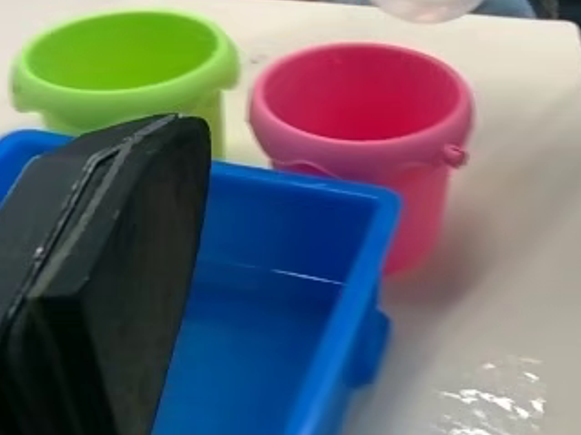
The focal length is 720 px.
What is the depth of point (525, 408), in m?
0.318
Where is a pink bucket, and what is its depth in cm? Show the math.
Position in the image: (377, 115)
Edges: (295, 52), (445, 195)
Span in the image = sqrt((445 - 295)^2 + (195 - 52)^2) = 207 px
Actual span ≈ 11.4 cm
Depth = focal length * actual span / span in the image = 720 * 11.4 / 207 = 39.7 cm
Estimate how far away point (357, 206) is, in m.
0.312
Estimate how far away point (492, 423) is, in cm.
31.1
